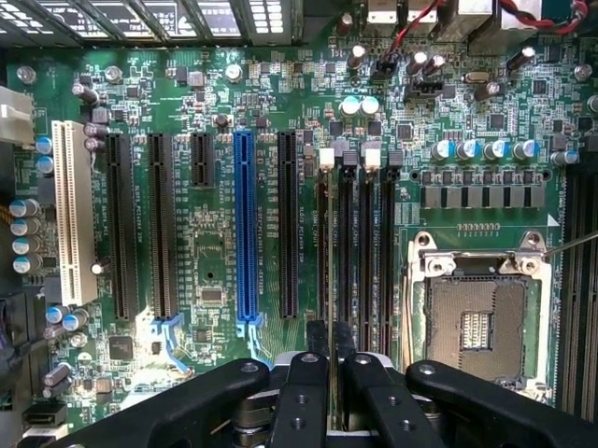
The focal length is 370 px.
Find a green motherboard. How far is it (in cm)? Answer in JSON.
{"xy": [339, 231], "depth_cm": 18.1}
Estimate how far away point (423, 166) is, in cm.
18.1
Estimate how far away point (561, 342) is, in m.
0.189
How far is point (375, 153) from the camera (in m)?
0.163
